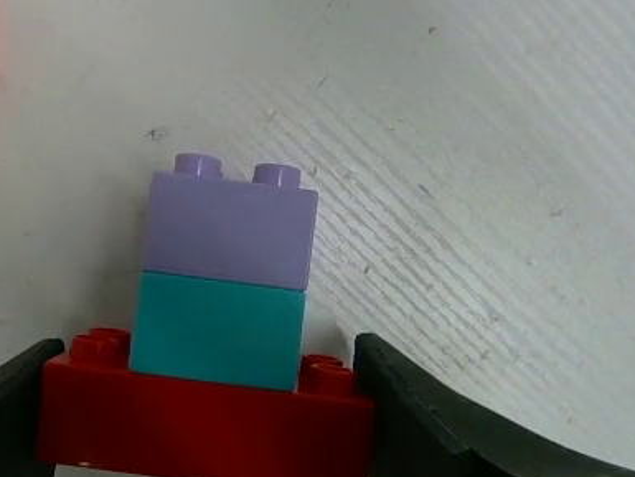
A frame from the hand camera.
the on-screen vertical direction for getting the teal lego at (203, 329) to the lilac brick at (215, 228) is up
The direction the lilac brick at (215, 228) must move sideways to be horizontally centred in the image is right.
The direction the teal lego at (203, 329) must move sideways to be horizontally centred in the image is right.
